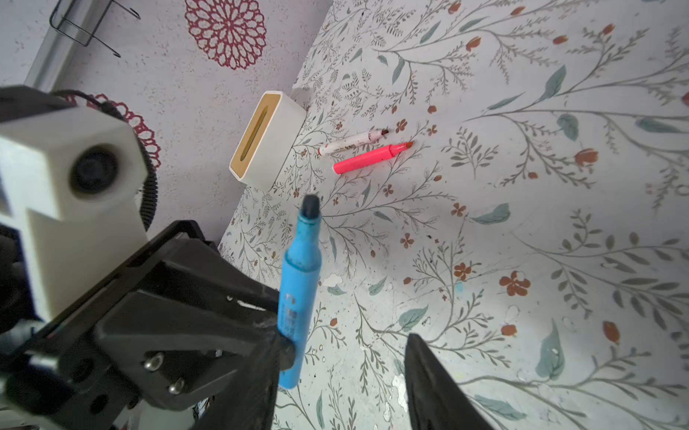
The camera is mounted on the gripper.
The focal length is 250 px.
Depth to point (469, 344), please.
The camera is 185 millimeters from point (469, 344).
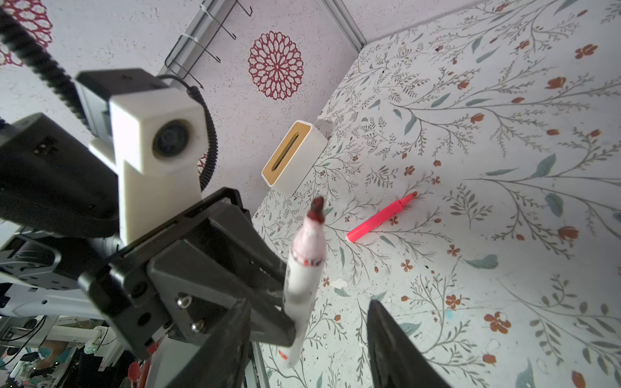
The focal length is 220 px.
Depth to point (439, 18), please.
The camera is 467 millimeters from point (439, 18).
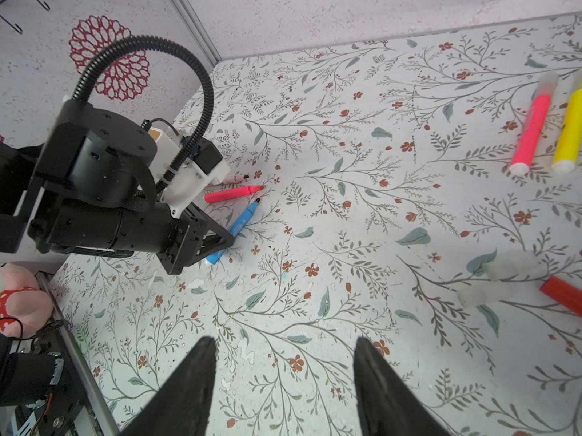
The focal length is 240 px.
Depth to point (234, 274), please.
The camera is 348 millimeters from point (234, 274).
